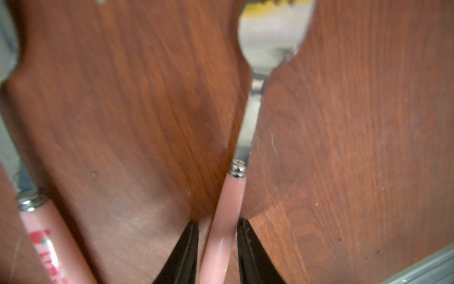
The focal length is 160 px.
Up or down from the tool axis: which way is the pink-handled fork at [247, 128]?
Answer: Up.
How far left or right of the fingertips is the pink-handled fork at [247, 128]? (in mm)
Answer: Right: 13 millimetres.
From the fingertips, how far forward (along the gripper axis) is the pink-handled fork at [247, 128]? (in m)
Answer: 0.010 metres.
